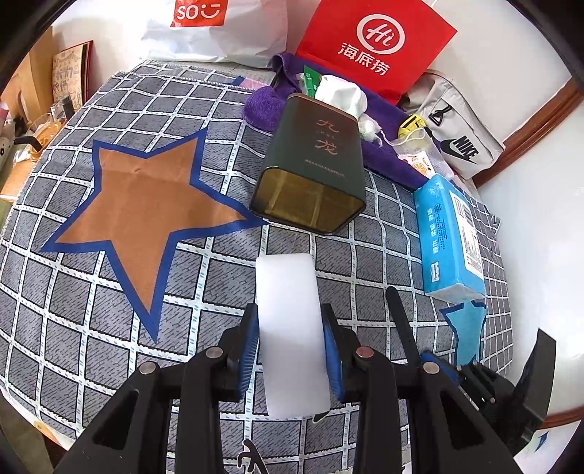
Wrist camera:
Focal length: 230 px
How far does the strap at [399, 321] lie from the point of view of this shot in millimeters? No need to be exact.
Maybe 201 millimetres.
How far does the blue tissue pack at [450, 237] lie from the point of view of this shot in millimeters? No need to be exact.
Maybe 206 millimetres.
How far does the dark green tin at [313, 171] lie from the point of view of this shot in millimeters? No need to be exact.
Maybe 144 millimetres.
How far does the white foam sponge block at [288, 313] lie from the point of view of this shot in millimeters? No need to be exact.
Maybe 98 millimetres.
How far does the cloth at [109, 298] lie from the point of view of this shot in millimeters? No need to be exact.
Maybe 121 millimetres.
